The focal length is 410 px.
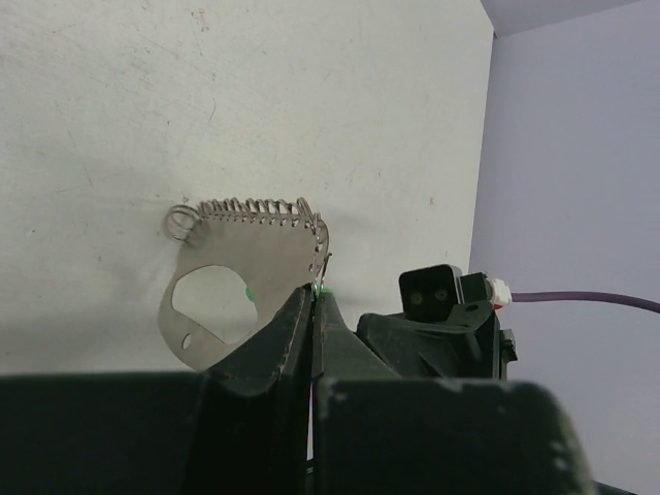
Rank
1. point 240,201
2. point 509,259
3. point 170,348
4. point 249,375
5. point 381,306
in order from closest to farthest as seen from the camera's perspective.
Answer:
point 249,375
point 170,348
point 240,201
point 381,306
point 509,259

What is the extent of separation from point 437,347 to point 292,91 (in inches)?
10.46

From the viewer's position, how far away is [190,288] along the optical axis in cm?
29.0

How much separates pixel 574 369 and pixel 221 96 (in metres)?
0.660

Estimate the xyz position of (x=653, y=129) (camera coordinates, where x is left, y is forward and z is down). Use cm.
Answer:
(-50.7, 62.5, -19.1)

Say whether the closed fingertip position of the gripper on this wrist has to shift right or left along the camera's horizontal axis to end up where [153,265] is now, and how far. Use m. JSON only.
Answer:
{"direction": "left", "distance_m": 0.110}

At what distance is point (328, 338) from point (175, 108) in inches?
9.30

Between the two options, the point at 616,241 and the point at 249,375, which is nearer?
the point at 249,375

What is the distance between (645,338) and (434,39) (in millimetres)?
536

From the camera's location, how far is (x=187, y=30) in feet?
0.905

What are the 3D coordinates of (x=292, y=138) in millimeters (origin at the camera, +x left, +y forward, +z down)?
(32, 361, -101)

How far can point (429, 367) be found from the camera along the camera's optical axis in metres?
0.171

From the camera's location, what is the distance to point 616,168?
0.646 m

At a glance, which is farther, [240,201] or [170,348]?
[240,201]

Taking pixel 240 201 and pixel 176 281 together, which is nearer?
pixel 176 281

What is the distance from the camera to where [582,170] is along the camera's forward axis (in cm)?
67.5

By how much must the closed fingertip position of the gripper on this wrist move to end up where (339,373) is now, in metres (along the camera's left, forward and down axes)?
(-0.007, -0.073, 0.006)

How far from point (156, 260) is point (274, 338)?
0.201 meters

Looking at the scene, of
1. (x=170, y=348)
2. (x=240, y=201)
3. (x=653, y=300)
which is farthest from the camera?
(x=653, y=300)

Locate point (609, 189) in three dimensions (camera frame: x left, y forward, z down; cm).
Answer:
(-45.6, 64.7, -10.2)

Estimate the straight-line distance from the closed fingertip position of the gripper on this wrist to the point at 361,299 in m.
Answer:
0.315

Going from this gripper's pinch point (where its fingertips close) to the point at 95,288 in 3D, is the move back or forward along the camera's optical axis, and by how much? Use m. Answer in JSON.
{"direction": "forward", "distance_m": 0.091}

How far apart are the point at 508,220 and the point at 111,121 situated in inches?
26.60

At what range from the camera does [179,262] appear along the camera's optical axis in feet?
0.925

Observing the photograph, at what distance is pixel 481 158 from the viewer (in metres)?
0.783

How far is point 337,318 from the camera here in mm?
114

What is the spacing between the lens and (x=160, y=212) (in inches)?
10.58
